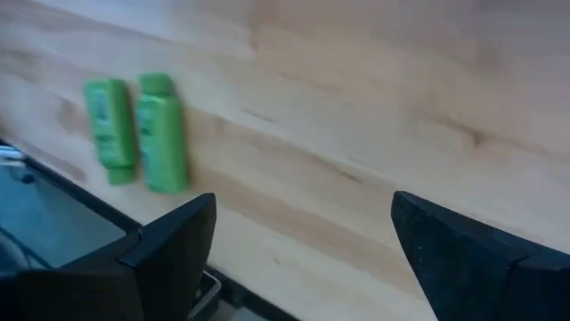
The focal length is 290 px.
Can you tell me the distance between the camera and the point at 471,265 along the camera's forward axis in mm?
69

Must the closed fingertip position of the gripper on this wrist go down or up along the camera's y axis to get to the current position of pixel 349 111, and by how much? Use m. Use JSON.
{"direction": "up", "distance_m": 0.051}

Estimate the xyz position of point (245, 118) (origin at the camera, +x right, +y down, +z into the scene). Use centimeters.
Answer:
(-3.0, -3.3, 22.4)

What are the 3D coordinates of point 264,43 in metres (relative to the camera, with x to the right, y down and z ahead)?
(-0.014, -0.083, 0.204)

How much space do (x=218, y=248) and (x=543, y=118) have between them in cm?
24.8

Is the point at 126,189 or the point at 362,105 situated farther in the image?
the point at 126,189

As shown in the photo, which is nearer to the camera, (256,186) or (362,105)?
(362,105)

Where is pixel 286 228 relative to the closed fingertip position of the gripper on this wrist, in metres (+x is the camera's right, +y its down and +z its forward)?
(-0.009, 0.034, 0.119)

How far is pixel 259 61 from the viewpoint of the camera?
0.685 feet

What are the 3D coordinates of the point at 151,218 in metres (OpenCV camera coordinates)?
(-0.136, 0.058, 0.298)

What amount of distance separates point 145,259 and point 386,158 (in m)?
0.158

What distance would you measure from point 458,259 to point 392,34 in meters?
0.139

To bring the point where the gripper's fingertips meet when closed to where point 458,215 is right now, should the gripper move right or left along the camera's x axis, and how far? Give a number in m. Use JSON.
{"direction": "right", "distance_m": 0.040}

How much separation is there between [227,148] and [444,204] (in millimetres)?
161

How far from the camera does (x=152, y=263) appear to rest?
0.063m

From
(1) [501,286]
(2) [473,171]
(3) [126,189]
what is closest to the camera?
(1) [501,286]

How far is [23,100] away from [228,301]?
0.356 m

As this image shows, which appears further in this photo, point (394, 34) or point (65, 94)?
point (65, 94)

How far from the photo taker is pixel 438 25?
0.159 metres

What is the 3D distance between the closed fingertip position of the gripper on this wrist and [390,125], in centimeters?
9.9

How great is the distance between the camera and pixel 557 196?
0.152 meters

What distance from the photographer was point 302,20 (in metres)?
0.190

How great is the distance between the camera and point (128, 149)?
0.272 metres

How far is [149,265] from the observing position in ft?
0.203

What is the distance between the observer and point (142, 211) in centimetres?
30.3

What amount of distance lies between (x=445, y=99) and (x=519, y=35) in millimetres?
44

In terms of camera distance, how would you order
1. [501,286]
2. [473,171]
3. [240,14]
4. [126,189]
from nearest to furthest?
[501,286]
[473,171]
[240,14]
[126,189]
